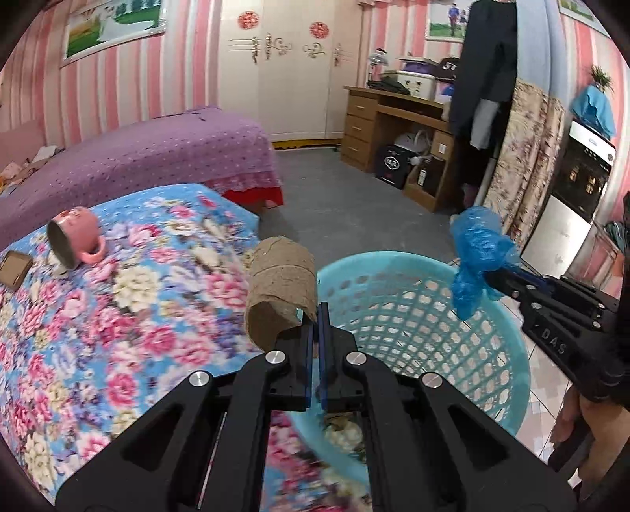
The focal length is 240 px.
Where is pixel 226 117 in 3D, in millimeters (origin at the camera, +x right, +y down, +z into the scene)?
(-496, -747, 1162)

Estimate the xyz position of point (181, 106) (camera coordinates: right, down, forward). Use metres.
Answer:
(-1.494, -1.613, 2.074)

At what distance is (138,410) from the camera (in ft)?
0.366

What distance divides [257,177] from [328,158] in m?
1.455

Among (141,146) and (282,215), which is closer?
(141,146)

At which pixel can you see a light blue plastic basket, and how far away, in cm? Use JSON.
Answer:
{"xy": [414, 311], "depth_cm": 30.5}

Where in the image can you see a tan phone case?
(14, 266)

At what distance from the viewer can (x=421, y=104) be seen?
1405 mm

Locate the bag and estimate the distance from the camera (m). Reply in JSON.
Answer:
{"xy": [478, 252], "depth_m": 0.153}

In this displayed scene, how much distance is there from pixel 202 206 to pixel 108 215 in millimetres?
175

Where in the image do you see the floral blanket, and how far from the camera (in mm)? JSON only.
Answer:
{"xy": [118, 299], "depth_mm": 186}

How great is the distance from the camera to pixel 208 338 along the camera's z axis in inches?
6.89

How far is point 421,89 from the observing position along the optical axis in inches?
60.04

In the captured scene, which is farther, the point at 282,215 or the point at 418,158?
the point at 418,158

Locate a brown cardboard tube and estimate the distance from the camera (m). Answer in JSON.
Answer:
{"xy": [282, 288], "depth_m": 0.109}

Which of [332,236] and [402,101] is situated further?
[402,101]

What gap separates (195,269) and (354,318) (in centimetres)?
20.7

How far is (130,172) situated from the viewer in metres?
0.700

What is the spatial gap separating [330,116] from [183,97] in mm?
1703

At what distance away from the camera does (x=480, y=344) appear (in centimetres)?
22.8

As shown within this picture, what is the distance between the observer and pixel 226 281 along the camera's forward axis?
0.236 meters

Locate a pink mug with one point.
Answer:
(75,240)

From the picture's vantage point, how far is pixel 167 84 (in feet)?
5.964
